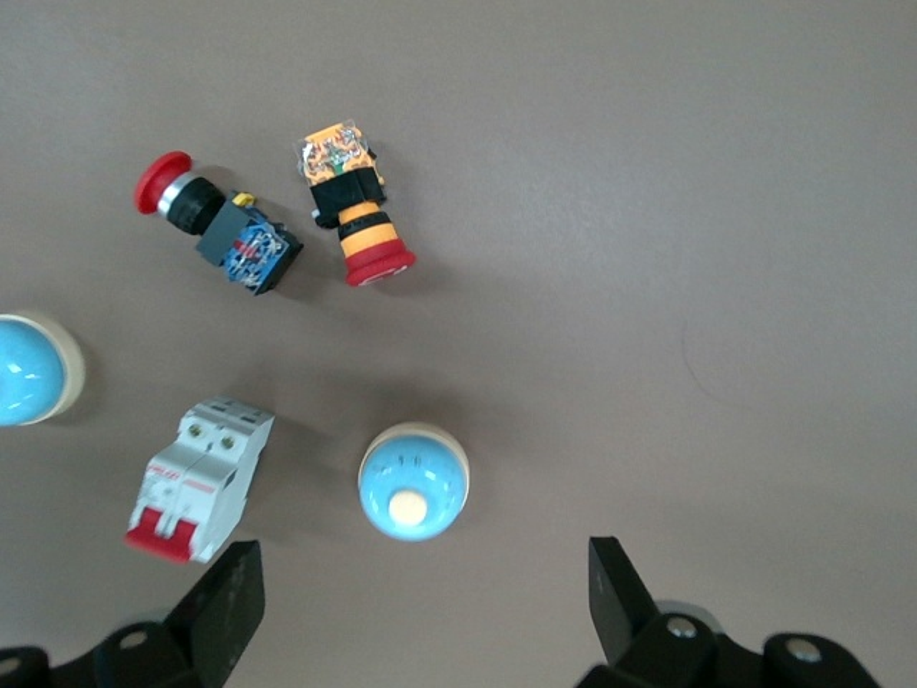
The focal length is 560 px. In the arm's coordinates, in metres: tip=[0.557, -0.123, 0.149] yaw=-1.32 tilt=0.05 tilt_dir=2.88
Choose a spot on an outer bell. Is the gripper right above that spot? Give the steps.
Outer bell: pixel (413, 486)
Spot straight below the gripper: (447, 404)
Gap right in the image: about -0.017 m
Gap up in the image: about -0.033 m
Image right, in the arm's axes = (cos(yaw), sin(yaw)) = (cos(-1.32), sin(-1.32)) = (0.248, -0.969)
Image up, in the arm's axes = (-sin(yaw), cos(yaw)) = (0.969, 0.248)
Move = gap right * image right + gap up * image up = -0.017 * (0.248, -0.969) + (-0.033) * (0.969, 0.248) = (-0.036, 0.008) m
Goal = tip + move = (0.557, -0.123) + (-0.036, 0.008) = (0.521, -0.115) m
Length of the move = sqrt((-0.036)^2 + 0.008^2) = 0.037 m
Lined up (within 0.02 m)? 0.037 >= 0.02, so no
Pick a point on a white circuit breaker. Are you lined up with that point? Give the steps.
White circuit breaker: pixel (194, 480)
Spot straight below the gripper: (447, 404)
Gap right in the image: about -0.120 m
Gap up in the image: about -0.020 m
Image right, in the arm's axes = (cos(yaw), sin(yaw)) = (cos(-1.32), sin(-1.32)) = (0.248, -0.969)
Image up, in the arm's axes = (-sin(yaw), cos(yaw)) = (0.969, 0.248)
Move = gap right * image right + gap up * image up = -0.120 * (0.248, -0.969) + (-0.020) * (0.969, 0.248) = (-0.049, 0.111) m
Goal = tip + move = (0.557, -0.123) + (-0.049, 0.111) = (0.508, -0.012) m
Length of the move = sqrt((-0.049)^2 + 0.111^2) = 0.121 m
Lined up (within 0.02 m)? 0.121 >= 0.02, so no
